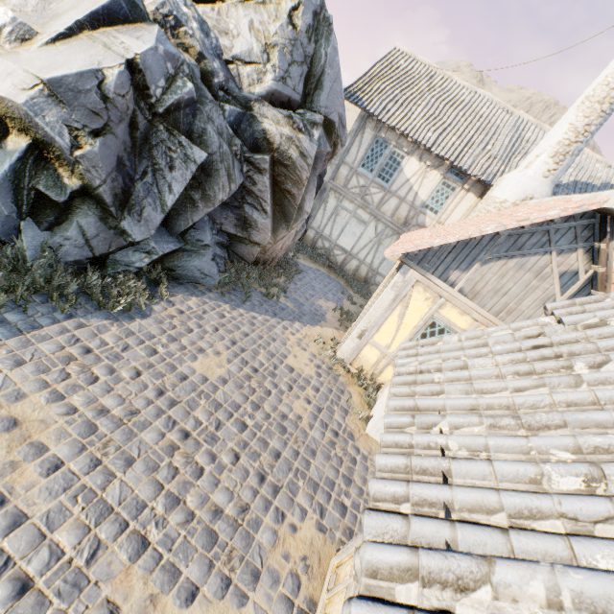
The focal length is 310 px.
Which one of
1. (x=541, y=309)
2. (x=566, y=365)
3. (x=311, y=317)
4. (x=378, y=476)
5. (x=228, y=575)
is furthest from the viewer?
(x=311, y=317)

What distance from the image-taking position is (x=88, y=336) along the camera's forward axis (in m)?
4.89

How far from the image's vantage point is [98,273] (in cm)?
580

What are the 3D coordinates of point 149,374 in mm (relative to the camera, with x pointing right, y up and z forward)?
(-2516, -1078, 4895)

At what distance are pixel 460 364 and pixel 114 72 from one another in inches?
271

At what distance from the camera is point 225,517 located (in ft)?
12.6

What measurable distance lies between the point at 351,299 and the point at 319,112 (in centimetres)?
621

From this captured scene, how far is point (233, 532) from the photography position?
3754 mm

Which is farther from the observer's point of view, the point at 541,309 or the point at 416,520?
the point at 541,309

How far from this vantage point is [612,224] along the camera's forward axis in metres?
5.06

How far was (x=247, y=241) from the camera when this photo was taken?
8.97m

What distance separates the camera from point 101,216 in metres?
5.88

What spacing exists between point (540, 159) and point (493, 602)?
481 inches

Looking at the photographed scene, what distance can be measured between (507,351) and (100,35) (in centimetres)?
797

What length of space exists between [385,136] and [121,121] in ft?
31.1

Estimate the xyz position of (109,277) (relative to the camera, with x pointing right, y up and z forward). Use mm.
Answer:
(-3858, 573, 6008)

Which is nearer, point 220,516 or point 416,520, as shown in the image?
point 416,520

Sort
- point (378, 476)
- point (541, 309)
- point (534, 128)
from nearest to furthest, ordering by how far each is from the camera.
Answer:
point (378, 476) → point (541, 309) → point (534, 128)

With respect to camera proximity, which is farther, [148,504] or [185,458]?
[185,458]

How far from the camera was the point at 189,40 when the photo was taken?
6.67 meters

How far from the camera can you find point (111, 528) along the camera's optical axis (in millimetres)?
3229

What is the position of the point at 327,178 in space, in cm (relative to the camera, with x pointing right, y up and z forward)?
(87, 543, 1301)

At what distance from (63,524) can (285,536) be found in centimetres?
249
